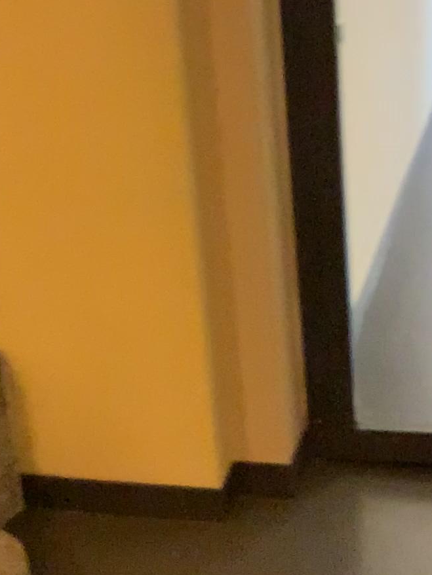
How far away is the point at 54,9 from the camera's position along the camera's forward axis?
227 centimetres

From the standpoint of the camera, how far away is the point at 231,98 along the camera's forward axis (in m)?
2.37

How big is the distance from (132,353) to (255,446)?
418 millimetres

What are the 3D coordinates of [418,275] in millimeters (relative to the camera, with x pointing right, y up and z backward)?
(774, 48, -4129)

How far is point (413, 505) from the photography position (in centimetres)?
261

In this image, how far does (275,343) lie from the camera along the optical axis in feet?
8.48

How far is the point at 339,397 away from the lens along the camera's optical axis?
2845 mm

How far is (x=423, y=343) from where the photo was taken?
11.5 ft

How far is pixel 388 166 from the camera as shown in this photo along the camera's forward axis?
185 inches

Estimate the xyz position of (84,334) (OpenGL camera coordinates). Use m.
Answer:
(-0.32, -0.11, -2.54)

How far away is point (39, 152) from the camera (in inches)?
94.6

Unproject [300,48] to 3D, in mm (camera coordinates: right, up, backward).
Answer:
(196, 557, -2479)

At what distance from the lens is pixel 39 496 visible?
8.89ft
